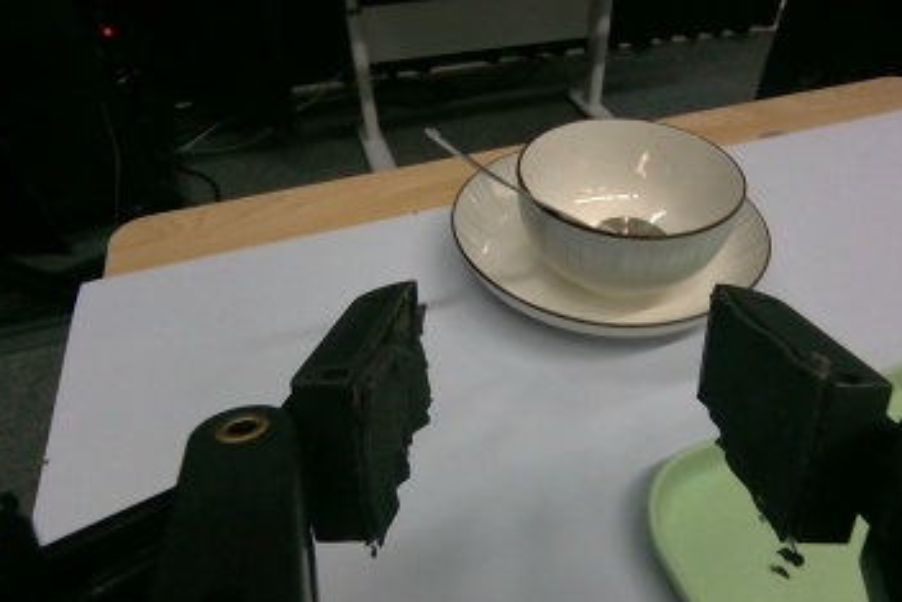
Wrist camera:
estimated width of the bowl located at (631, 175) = 11 centimetres
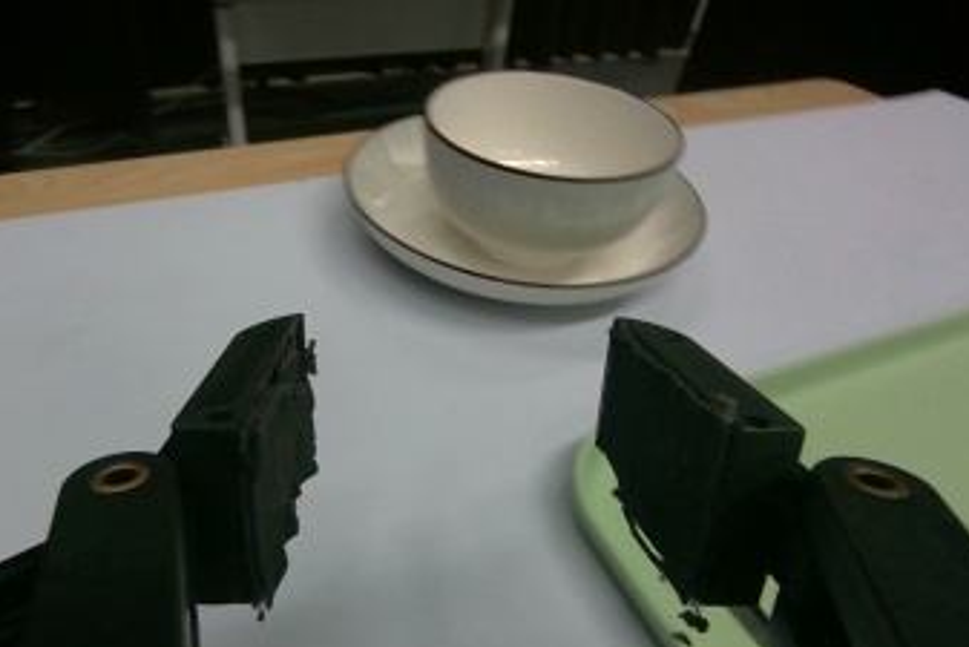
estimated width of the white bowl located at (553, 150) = 10 centimetres
